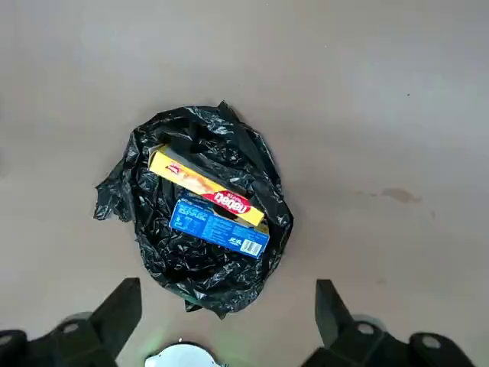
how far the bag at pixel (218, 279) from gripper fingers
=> 17.2 inches
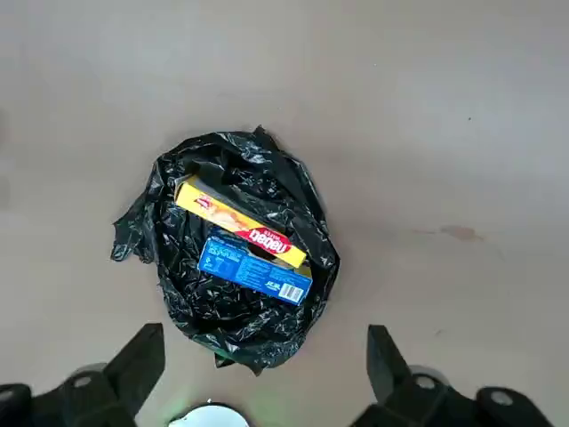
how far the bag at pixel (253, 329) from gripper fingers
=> 17.5 inches
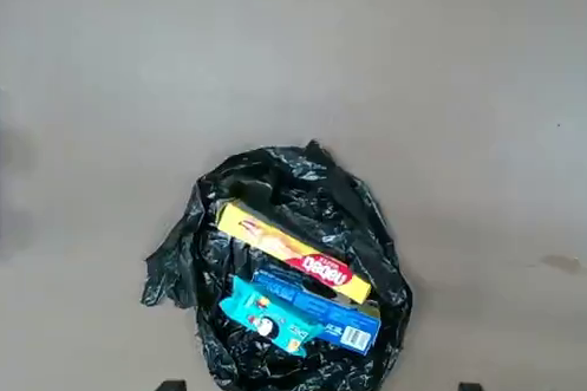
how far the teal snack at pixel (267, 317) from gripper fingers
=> 16.8 inches
